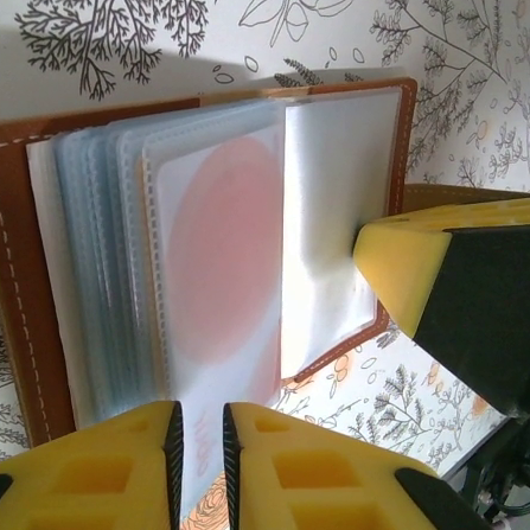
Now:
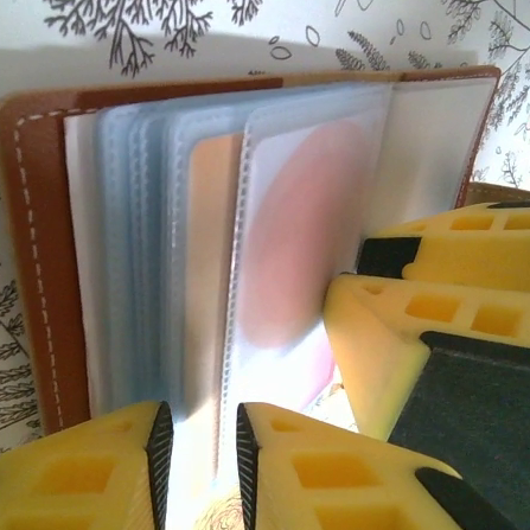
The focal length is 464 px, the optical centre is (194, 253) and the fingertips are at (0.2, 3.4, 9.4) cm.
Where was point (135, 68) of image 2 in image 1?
[101, 93]
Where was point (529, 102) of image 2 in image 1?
[476, 114]
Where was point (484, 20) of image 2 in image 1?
[415, 45]
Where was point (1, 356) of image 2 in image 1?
[0, 323]
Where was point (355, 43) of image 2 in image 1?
[291, 68]
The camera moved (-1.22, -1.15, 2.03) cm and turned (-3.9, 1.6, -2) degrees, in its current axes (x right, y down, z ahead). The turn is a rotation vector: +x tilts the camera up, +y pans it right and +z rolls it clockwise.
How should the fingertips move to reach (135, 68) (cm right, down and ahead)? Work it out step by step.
Same point in image 1: (101, 93)
Lens distortion: small
With the camera's turn undone = (101, 93) rotated by (3.9, -1.6, 2) degrees = (91, 52)
Shift in x = 91 - 135 = -44 px
Pixels from centre = 91 - 194 = -103 px
Depth = (focal length * move right - pixels from centre * move ahead) / shift = (464 * (-1.22) - (-103) * 2.03) / (-44) = (-566.08 - (-209.09)) / (-44) = -356.99 / (-44) = 8.1 cm
Right of the camera = (x - centre x) * depth / focal length = (135 - 194) * 8.1 / 464 = -1.0 cm
Down from the camera = (y - centre y) * depth / focal length = (68 - 253) * 8.1 / 464 = -3.2 cm
From the fingertips = (right, down, depth) - fingertips = (-1.0, -3.2, 8.1) - (0.2, 3.4, 9.4) = (-1.2, -6.6, -1.3) cm
Is that point where the fingertips would close? no
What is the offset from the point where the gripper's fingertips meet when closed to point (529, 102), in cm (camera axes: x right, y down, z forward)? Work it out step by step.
Same point in image 1: (476, 114)
Lens distortion: small
With the camera's turn undone = (476, 114) rotated by (3.9, -1.6, 2) degrees = (470, 91)
Shift in x = 470 - 529 = -59 px
Pixels from centre = 470 - 194 = 276 px
Depth = (focal length * move right - pixels from centre * move ahead) / shift = (464 * (-1.22) - 276 * 2.03) / (-59) = (-566.08 - 560.28) / (-59) = -1126.36 / (-59) = 19.1 cm
Right of the camera ~ 14.0 cm
Down from the camera ~ -6.3 cm
From the fingertips = (right, down, depth) - fingertips = (14.0, -6.3, 19.1) - (0.2, 3.4, 9.4) = (13.8, -9.7, 9.7) cm
Is that point where the fingertips would close? no
